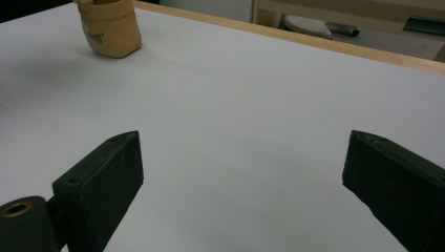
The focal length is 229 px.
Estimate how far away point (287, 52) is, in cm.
36.4
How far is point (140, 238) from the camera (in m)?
0.160
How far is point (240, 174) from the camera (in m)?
0.199
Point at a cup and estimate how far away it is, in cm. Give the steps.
Pixel: (109, 28)
Edge pixels: (84, 32), (136, 20)
Size in pixels = sqrt((136 - 84)**2 + (32 - 20)**2) = 53 px
Actual size ~ 7.7 cm
Distance = focal length * actual size / size in pixels = 229 * 7.7 / 53 = 33.3 cm
